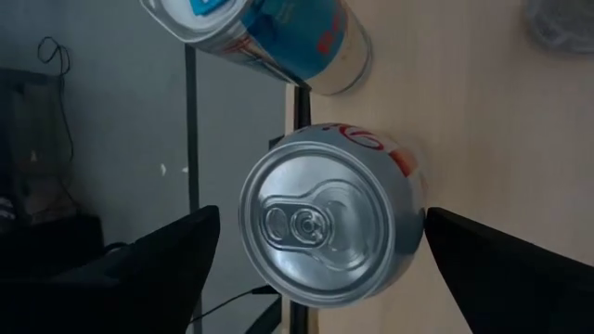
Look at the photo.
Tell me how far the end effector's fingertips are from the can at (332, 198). Roughly 0.8 inches.
